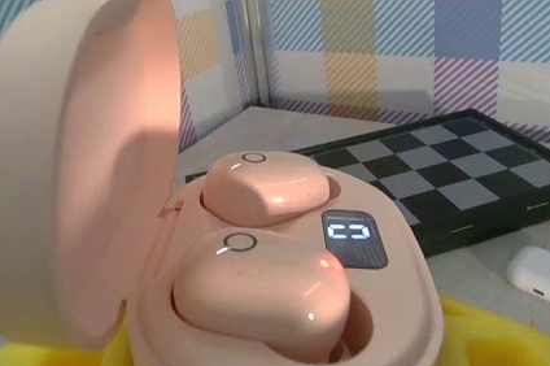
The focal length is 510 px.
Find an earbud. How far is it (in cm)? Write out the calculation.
Pixel: (270, 288)
Edge pixels: (182, 261), (346, 316)
Size in pixels = sqrt((346 - 182)^2 + (316 - 261)^2) = 173 px
Real size ≈ 2.1 cm
Depth = focal length * real size / size in pixels = 510 * 2.1 / 173 = 6.2 cm
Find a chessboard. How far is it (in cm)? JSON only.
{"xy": [468, 181], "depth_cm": 48.0}
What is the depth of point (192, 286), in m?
0.06
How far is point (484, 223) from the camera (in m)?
0.45
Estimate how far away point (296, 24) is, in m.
0.82
